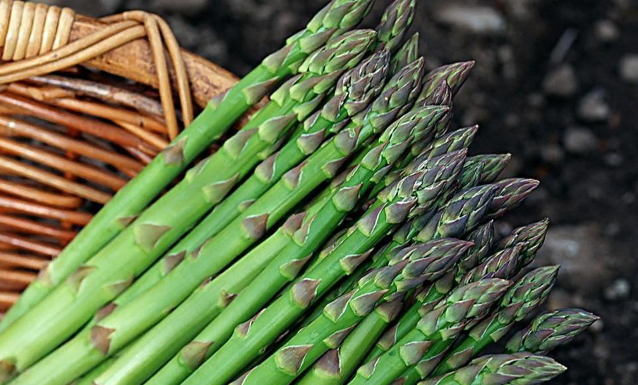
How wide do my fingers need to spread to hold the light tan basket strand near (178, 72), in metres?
0.005 m
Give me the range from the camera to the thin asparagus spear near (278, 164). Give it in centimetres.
47.9 cm
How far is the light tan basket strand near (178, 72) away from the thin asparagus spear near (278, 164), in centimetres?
6.9 cm
